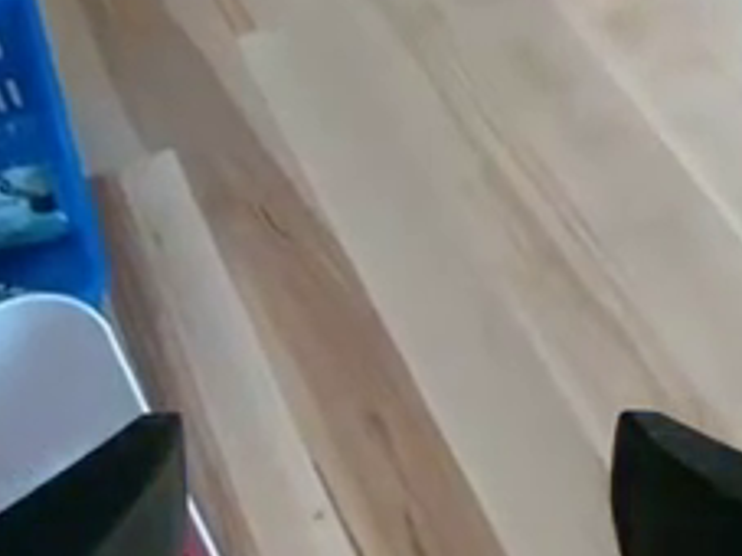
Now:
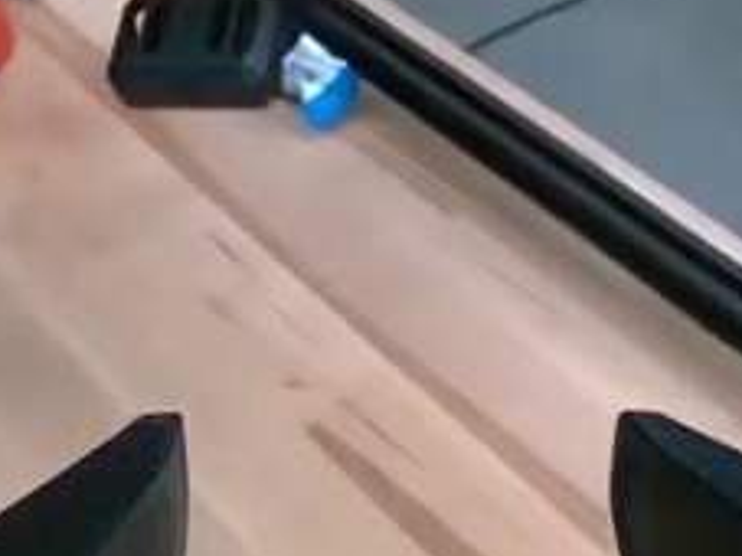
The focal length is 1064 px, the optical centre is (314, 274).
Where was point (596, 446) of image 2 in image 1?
out of view
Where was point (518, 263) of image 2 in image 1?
out of view
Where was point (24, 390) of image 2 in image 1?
[622, 176]
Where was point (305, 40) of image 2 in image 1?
out of view
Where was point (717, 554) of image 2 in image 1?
on the gripper
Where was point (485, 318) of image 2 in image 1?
out of view
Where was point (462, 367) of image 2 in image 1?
out of view
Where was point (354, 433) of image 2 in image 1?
out of view
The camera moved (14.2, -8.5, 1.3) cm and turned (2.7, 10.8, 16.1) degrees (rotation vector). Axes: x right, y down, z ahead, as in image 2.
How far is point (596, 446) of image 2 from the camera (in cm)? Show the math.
Match in image 1: out of view, so can't triangulate
Depth ≈ 38.3 cm
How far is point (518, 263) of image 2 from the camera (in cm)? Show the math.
Match in image 1: out of view, so can't triangulate
Depth ≈ 43.0 cm
